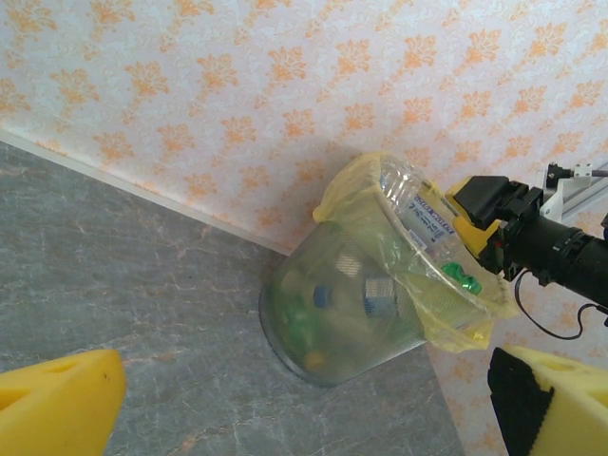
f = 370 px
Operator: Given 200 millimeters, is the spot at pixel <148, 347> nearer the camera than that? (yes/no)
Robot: No.
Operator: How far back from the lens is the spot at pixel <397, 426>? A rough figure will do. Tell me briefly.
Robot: 627 millimeters from the camera.
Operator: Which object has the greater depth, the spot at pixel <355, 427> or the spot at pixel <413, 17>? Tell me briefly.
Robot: My answer is the spot at pixel <355, 427>.
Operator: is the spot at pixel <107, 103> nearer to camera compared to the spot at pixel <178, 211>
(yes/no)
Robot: Yes.
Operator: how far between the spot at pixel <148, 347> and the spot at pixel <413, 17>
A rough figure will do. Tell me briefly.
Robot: About 537 millimeters.
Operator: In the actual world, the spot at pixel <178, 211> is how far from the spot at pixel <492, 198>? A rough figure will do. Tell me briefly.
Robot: It's about 464 millimeters.
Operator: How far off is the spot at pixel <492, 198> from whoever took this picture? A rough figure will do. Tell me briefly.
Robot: I'd estimate 396 millimeters.
